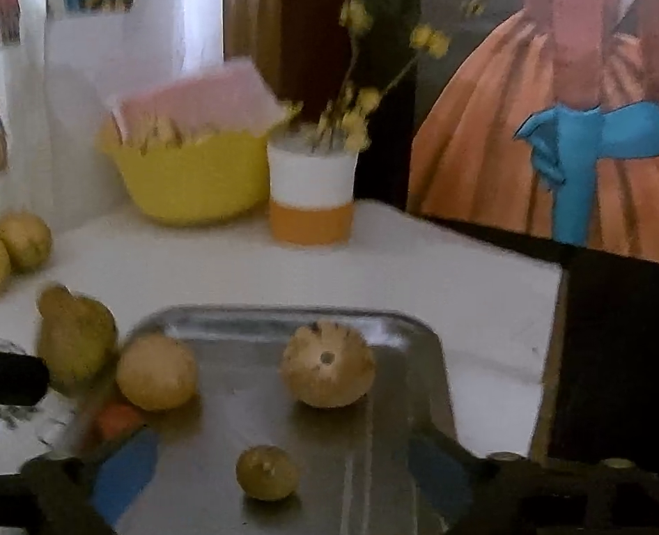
between the spot at pixel <343, 411> and the spot at pixel <63, 221> which is further from camera
Use a full sentence.

Of the spot at pixel <343, 411> and the spot at pixel <63, 221>, the more remote from the camera is the spot at pixel <63, 221>.

Determine whether the spot at pixel <556, 53> is located at a distance greater than 40 cm from the camera.

Yes

Which is the closer of the two, the spot at pixel <177, 51> or the spot at pixel <161, 166>? Use a full sentence.

Between the spot at pixel <177, 51> and the spot at pixel <161, 166>, the lens is nearest to the spot at pixel <161, 166>.

